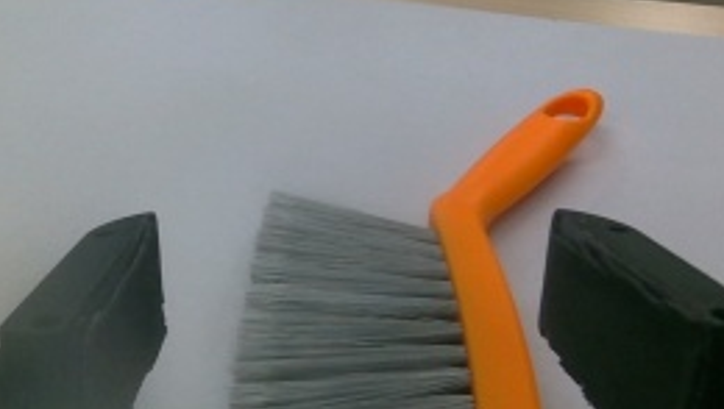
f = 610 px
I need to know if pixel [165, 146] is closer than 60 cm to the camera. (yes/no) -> Yes.
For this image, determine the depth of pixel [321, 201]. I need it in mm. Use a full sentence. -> Relative to the camera, pixel [321, 201] sits at a depth of 237 mm.
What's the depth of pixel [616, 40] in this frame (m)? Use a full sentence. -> In this image, the depth of pixel [616, 40] is roughly 0.344 m.
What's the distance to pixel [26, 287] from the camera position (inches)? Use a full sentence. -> In this image, the depth of pixel [26, 287] is roughly 7.9 in.
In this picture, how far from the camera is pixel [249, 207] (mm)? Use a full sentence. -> The depth of pixel [249, 207] is 235 mm.
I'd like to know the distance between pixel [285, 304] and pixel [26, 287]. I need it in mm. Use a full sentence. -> Taking depth into account, pixel [285, 304] and pixel [26, 287] are 94 mm apart.
